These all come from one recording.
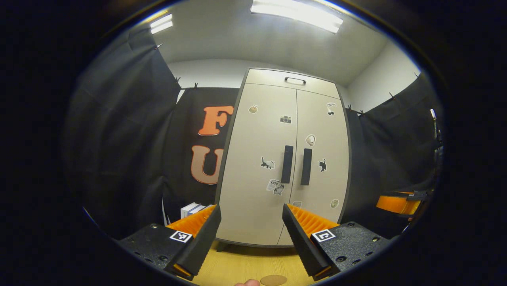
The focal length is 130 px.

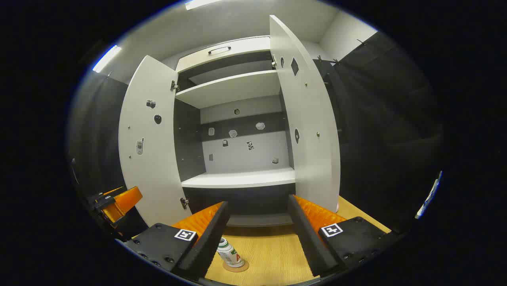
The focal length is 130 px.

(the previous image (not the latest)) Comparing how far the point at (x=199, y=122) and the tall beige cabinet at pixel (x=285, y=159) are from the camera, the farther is the point at (x=199, y=122).
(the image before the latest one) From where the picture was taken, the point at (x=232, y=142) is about 48 cm away.
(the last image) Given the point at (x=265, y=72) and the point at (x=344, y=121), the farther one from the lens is the point at (x=344, y=121).
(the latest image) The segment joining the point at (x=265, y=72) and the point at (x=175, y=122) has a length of 47 cm.
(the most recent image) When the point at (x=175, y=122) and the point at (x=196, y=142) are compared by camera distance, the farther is the point at (x=196, y=142).
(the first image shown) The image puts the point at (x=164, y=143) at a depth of 83 cm.
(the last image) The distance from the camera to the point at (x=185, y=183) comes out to 49 cm.
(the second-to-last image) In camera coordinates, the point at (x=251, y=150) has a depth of 47 cm.
